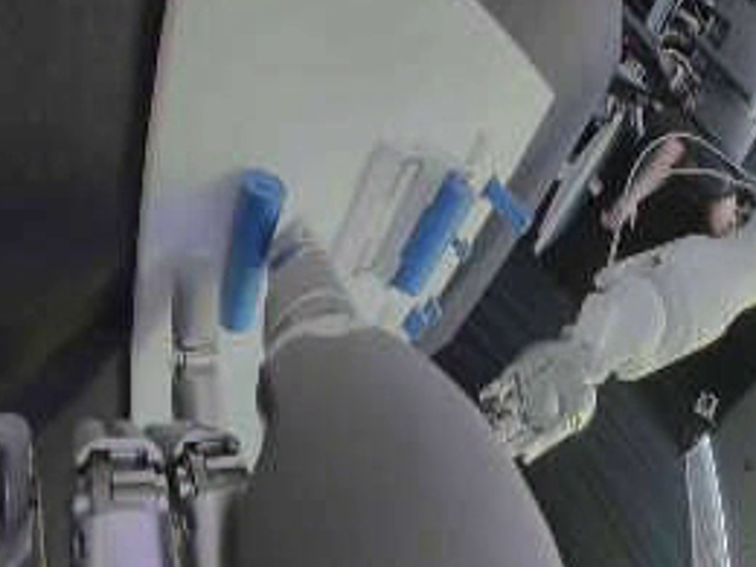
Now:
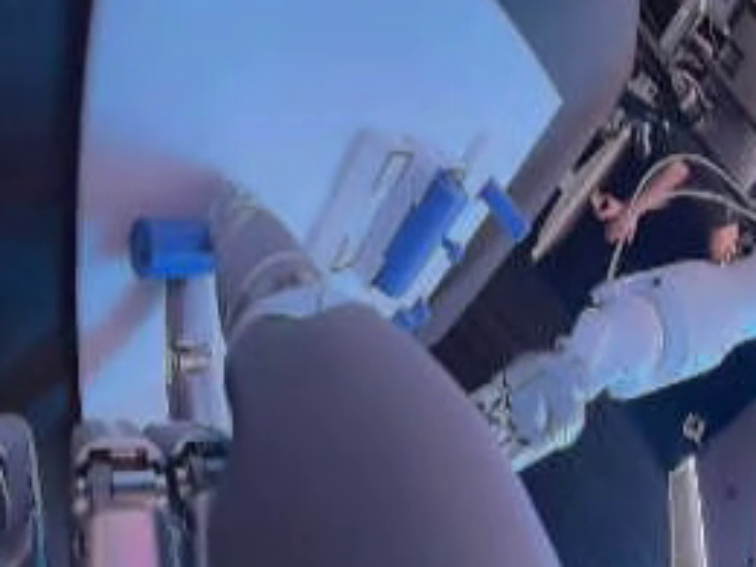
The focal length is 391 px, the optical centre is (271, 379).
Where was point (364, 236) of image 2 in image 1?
[384, 240]
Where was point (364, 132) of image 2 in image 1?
[380, 145]
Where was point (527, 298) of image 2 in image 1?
[533, 290]
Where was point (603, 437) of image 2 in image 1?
[617, 423]
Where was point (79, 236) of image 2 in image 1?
[140, 254]
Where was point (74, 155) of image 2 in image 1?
[136, 180]
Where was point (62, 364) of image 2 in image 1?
[116, 376]
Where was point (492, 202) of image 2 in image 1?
[495, 198]
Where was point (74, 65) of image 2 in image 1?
[139, 100]
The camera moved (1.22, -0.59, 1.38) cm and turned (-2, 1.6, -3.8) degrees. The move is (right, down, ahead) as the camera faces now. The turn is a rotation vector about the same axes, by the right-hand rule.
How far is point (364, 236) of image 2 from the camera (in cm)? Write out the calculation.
Same point in image 1: (384, 240)
Lens distortion: too large to triangulate
Depth by eye ~ 17.7 cm
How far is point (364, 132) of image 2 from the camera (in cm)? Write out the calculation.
Same point in image 1: (380, 145)
Lens distortion: too large to triangulate
Depth by eye ~ 14.4 cm
